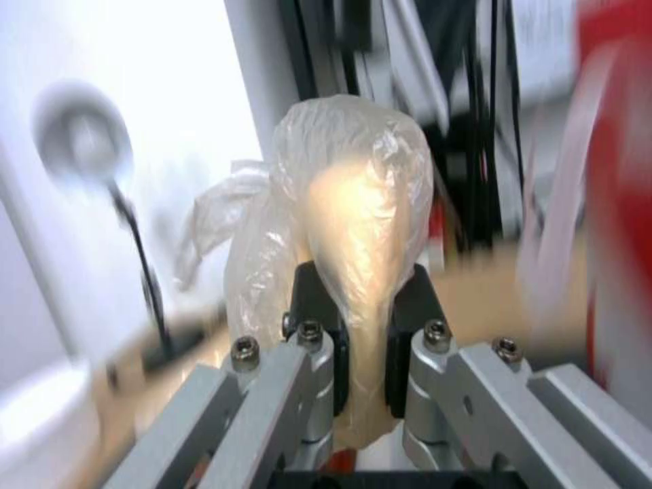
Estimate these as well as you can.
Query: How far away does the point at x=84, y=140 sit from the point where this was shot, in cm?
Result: That's 53.4 cm.
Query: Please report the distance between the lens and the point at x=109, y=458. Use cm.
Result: Approximately 46.3 cm.
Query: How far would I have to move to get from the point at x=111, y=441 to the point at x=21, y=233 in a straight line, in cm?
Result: approx 86.2 cm
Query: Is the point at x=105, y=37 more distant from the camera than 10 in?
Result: Yes.
